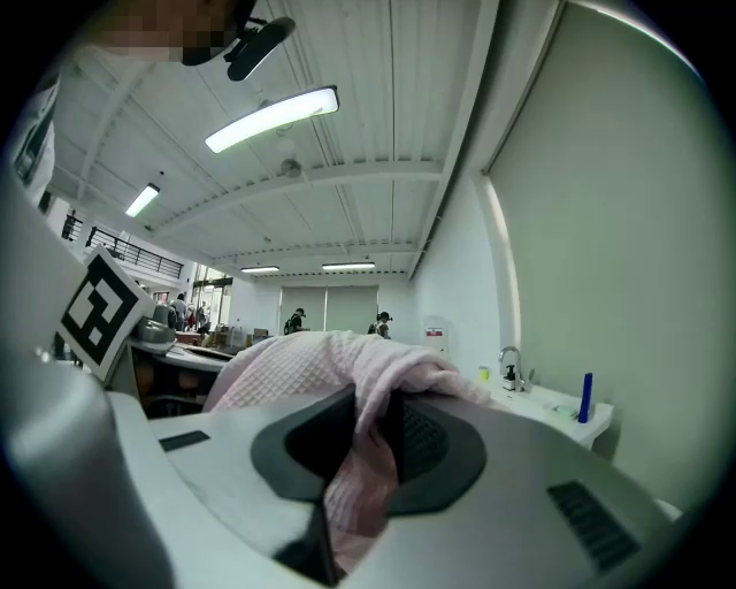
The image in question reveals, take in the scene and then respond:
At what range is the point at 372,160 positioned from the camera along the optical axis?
1.598 m

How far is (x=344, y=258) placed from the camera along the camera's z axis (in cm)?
407.2

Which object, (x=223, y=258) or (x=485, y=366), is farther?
(x=223, y=258)

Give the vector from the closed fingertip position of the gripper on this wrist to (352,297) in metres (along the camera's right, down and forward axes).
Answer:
(-0.478, -0.119, 4.581)

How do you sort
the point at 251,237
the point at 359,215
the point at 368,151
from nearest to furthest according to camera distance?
the point at 368,151, the point at 359,215, the point at 251,237

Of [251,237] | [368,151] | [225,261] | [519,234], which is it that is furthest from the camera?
[225,261]

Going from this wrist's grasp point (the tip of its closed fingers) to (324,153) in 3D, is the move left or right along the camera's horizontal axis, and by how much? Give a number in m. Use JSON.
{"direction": "left", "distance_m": 0.474}

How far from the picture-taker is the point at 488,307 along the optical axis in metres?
1.194

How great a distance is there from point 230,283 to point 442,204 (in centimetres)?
627.8

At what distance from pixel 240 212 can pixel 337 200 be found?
1.667 metres

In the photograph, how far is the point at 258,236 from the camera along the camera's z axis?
3.098m

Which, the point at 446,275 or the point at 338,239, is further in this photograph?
the point at 338,239

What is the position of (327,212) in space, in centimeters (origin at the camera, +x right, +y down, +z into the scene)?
(-68.1, -138.2, 253.0)

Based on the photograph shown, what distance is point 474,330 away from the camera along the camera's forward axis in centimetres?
140.7

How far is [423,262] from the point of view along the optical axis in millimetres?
3709

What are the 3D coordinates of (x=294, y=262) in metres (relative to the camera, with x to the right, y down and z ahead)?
(-1.947, -0.957, 4.235)

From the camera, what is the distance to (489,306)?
1178 millimetres

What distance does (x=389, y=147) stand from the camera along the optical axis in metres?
1.437

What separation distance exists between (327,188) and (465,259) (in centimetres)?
190.9

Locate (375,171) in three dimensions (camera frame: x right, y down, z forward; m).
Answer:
(0.053, -1.332, 1.572)

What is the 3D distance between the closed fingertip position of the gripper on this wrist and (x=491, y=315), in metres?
1.378

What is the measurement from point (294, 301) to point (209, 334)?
3293 millimetres

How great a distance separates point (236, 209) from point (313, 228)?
53.66 inches

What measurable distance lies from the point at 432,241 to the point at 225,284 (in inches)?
245.77

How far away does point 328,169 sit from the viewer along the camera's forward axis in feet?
5.375

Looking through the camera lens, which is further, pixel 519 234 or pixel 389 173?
pixel 389 173

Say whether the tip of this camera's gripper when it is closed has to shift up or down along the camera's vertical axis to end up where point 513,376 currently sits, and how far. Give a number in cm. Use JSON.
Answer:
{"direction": "down", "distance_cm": 37.4}
